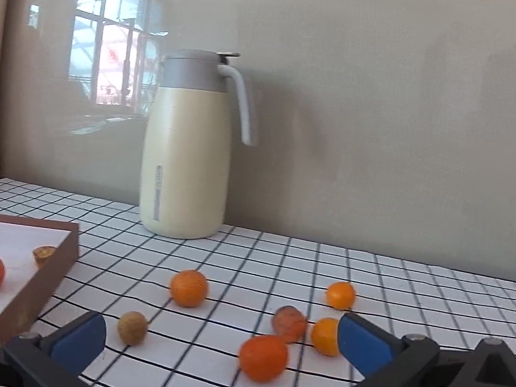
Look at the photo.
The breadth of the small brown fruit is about 2.6cm.
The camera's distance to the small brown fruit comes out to 28.3cm.
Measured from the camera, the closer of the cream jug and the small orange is the small orange.
